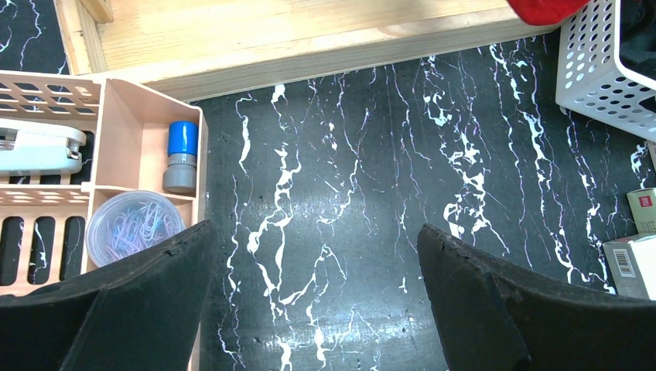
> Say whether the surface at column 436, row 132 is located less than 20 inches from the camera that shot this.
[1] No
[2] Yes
2
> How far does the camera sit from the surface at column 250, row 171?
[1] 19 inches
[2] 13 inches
2
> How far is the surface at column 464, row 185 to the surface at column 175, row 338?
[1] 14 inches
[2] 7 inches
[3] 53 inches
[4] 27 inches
1
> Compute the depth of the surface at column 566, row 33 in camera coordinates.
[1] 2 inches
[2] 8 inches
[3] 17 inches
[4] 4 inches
3
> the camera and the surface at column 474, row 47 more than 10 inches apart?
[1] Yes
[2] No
1
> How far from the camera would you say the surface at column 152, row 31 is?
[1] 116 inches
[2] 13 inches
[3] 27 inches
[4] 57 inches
2
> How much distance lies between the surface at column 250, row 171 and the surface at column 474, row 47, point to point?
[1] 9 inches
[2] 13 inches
2
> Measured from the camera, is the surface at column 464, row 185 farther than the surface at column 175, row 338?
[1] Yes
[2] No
1
